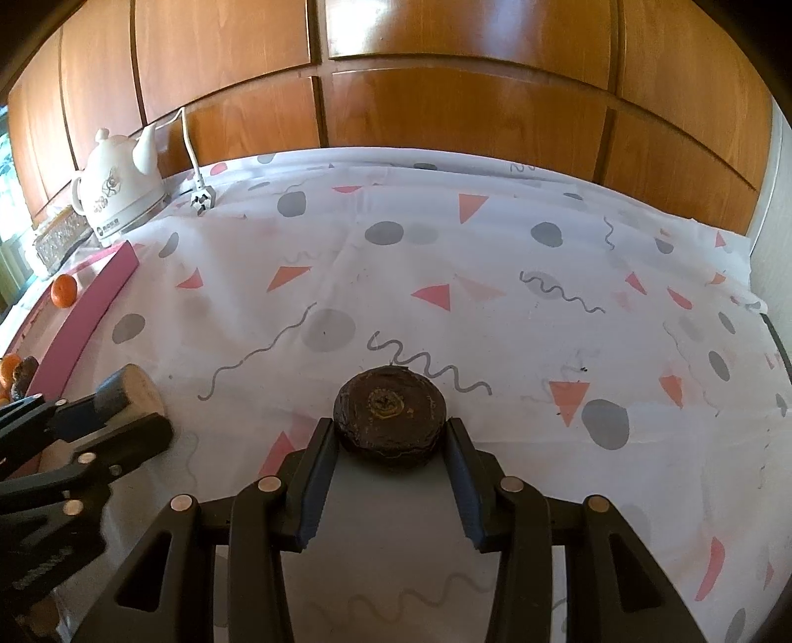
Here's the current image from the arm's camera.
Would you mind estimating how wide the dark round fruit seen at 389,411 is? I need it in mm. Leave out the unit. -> 41
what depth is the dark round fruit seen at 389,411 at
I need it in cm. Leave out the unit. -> 10.8
